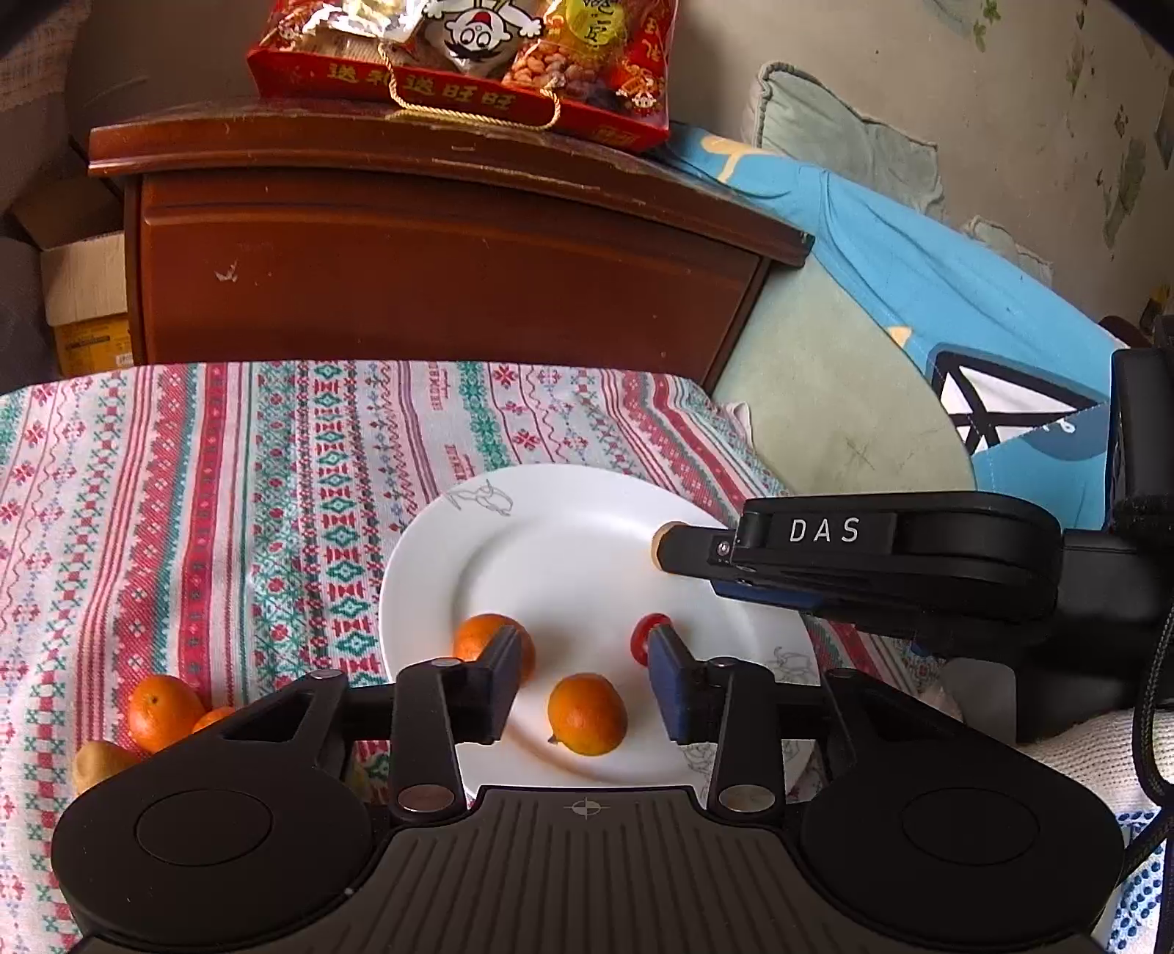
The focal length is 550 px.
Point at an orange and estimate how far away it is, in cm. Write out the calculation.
Pixel: (585, 707)
Edges: (547, 714), (626, 714)
Size in the image = 626 - 547 = 79 px
Physical size ≈ 2.7 cm
Distance from the camera = focal length · physical size / size in the image = 550 · 2.7 / 79 = 18.8 cm
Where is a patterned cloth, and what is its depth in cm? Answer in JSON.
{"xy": [205, 525], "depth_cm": 20.6}
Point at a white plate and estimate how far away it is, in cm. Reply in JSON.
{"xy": [544, 544], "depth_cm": 26.6}
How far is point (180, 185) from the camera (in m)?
0.196
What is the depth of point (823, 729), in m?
0.089
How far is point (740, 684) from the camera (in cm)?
9.4
